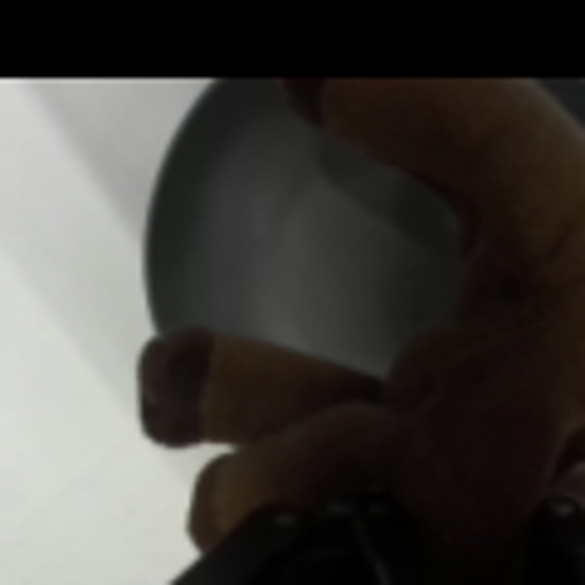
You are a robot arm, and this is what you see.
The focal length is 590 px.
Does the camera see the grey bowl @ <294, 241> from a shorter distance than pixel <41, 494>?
Yes

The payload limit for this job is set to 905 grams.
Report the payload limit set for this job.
The payload limit is 905 grams.

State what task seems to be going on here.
A hand seems to be grasping or handling a grey object.

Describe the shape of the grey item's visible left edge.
Its left edge is a smooth, rounded curve.

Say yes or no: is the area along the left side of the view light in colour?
Yes, it is pale.

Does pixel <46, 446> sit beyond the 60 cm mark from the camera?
No

